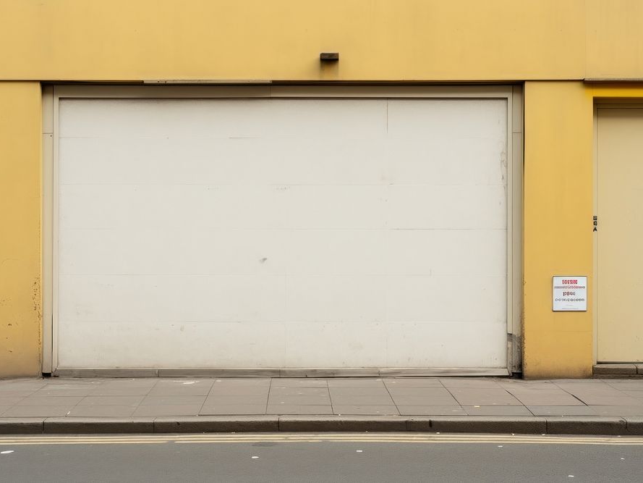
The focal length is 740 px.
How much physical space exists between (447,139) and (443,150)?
0.16 metres

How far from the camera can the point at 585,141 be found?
32.9 feet

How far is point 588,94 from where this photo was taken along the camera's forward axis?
10.0 meters

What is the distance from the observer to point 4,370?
9.93 meters

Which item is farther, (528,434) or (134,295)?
(134,295)

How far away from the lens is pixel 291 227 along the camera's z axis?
33.4ft

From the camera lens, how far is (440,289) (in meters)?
10.2

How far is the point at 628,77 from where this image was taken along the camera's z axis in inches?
391

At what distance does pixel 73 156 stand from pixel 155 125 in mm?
1200

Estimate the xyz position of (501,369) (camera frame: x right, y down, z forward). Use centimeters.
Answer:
(249, 177, 1020)

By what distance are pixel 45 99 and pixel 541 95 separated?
6765 millimetres

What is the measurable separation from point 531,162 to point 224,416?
17.4 ft

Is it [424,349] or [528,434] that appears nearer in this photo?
[528,434]

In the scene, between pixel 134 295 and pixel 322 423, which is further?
pixel 134 295

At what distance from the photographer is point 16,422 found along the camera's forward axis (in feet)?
25.3

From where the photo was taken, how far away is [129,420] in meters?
7.76

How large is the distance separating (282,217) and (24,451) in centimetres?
453

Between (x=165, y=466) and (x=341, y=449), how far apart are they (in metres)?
1.67

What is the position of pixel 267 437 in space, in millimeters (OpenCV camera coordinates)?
(-556, 2003, 7571)

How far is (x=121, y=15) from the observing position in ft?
32.5

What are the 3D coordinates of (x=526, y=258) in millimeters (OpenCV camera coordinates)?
(2776, 235, 10006)
